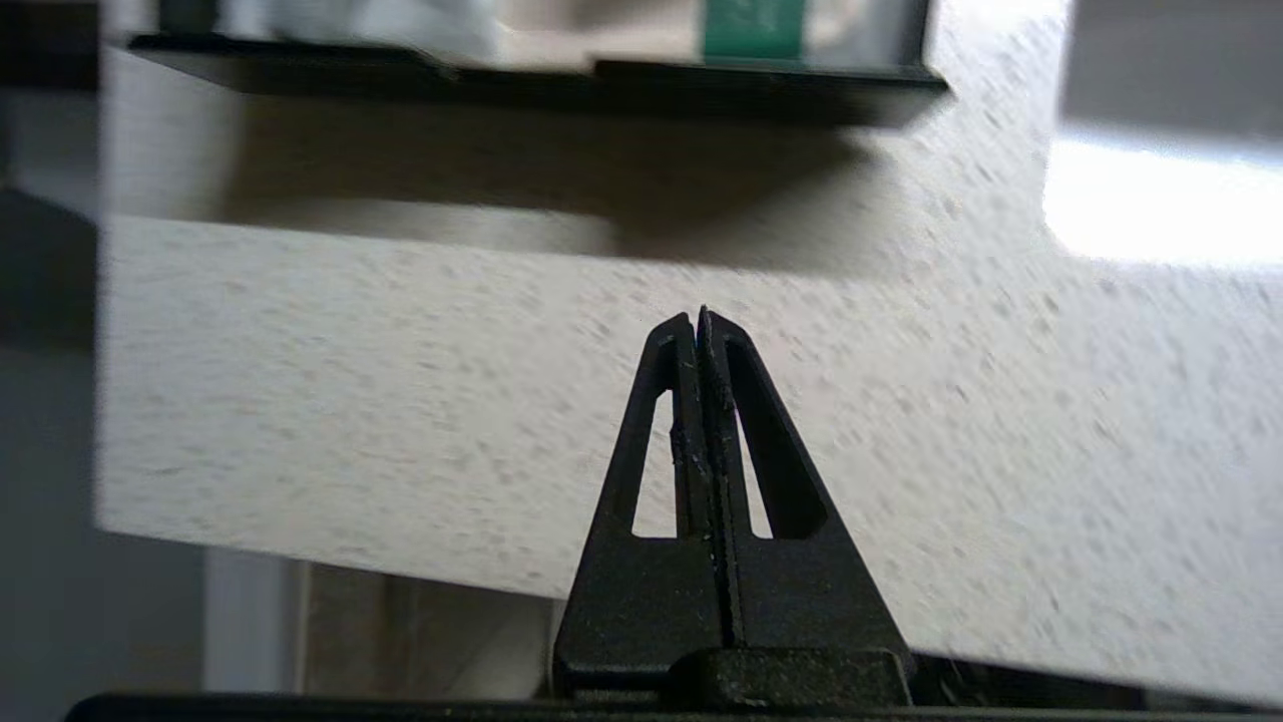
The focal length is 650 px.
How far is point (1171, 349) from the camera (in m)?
0.190
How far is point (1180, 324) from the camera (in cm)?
19.0
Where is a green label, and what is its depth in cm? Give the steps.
Location: (759, 38)
Endpoints: (705, 30), (804, 30)
Apparent span = 804 − 705 = 99 px
Real span ≈ 2.5 cm
Depth = focal length × real span ÷ apparent span = 650 × 2.5 ÷ 99 = 16.4 cm
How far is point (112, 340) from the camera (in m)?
0.236
